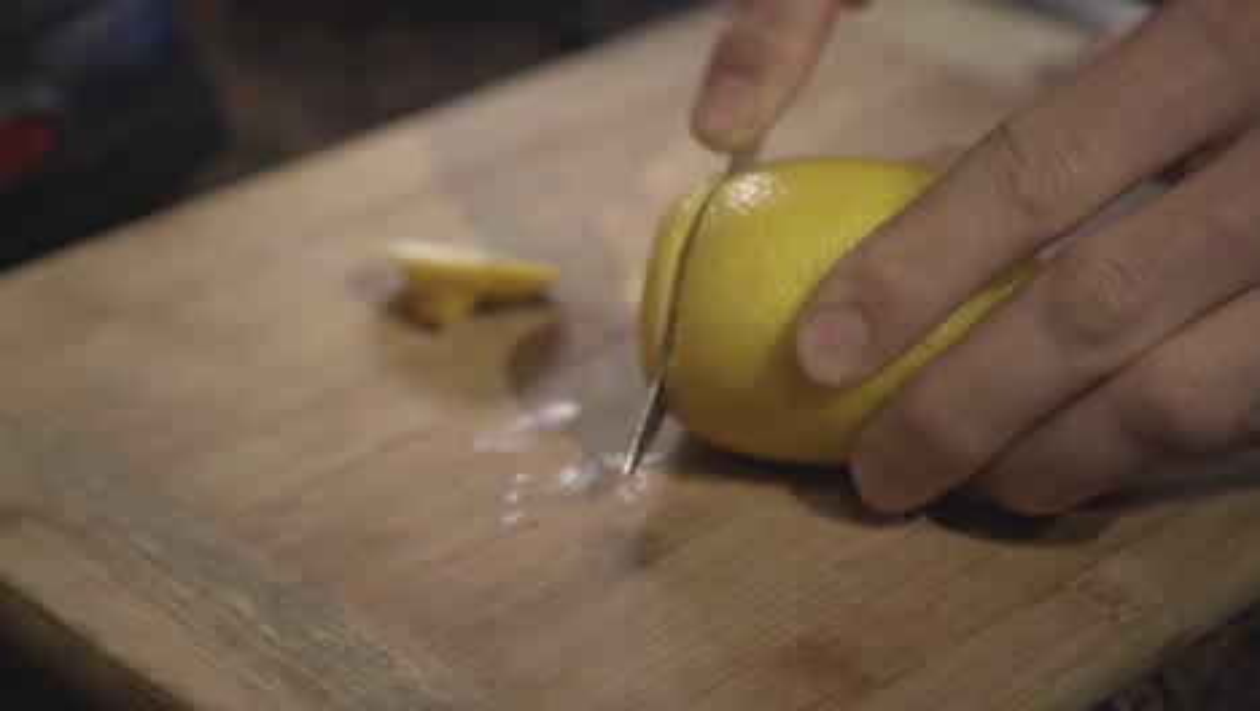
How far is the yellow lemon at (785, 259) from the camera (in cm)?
59.2
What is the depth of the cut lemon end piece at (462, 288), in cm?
67.8
